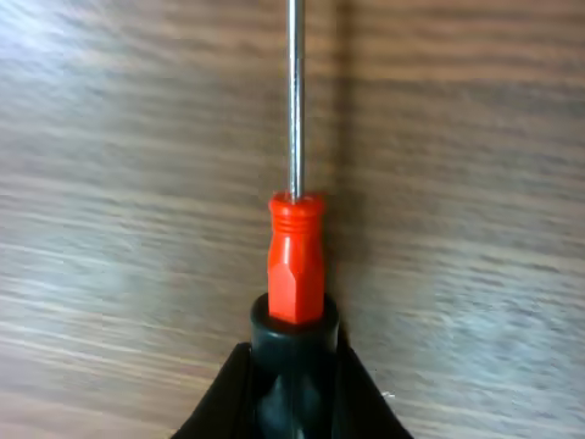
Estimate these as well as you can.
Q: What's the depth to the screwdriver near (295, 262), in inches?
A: The depth is 2.9in.
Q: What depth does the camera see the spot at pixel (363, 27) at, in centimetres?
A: 7.0cm from the camera.
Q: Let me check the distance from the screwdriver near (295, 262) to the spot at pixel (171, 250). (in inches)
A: Somewhere around 1.3in.
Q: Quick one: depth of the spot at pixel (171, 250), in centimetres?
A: 9.1cm or so.
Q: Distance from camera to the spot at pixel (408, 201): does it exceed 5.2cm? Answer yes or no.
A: Yes
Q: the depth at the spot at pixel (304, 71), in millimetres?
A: It's roughly 72mm from the lens.
